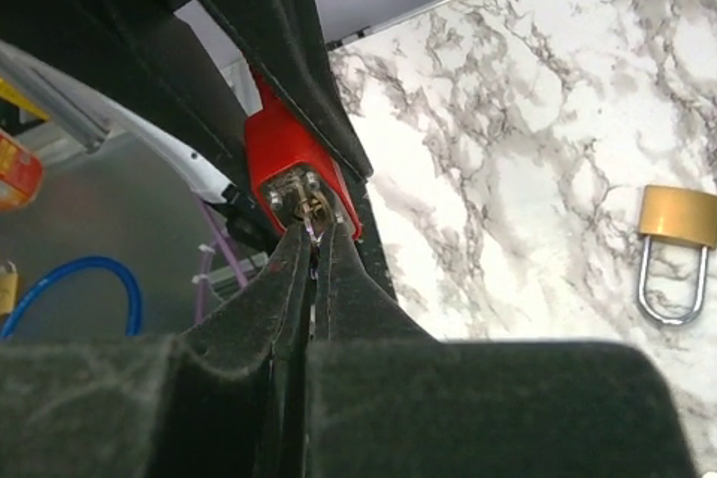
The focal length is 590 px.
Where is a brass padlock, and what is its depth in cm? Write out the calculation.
Position in the image: (677, 215)
Opposite edges: (665, 325), (684, 189)
Size in the image = √((684 - 665)² + (325 - 189)²) = 137 px
Actual size ≈ 11.3 cm
Distance = focal length · actual size / size in the image = 590 · 11.3 / 137 = 48.7 cm
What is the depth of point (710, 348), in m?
0.43
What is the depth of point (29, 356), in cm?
3.5
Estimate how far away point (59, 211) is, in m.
0.73
